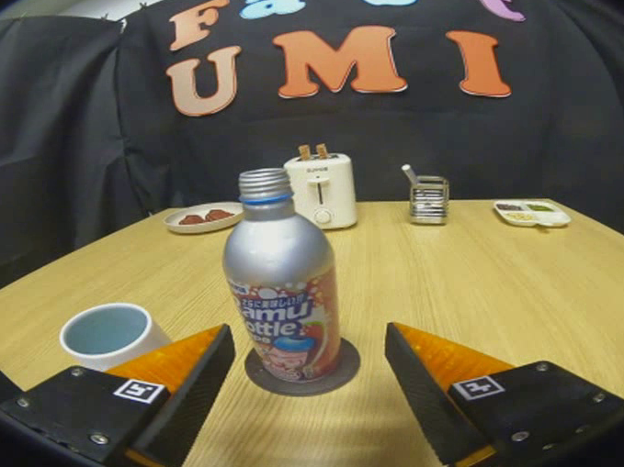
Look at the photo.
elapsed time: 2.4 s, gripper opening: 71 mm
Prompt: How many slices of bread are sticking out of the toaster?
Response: There are two slices sticking out of the toaster.

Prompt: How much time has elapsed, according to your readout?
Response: 2.4 s

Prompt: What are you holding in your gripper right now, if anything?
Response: Nothing

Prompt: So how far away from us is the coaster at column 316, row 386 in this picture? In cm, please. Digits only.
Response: 20.3

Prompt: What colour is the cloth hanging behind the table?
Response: Black

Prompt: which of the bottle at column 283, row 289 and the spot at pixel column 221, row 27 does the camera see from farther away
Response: spot at pixel column 221, row 27

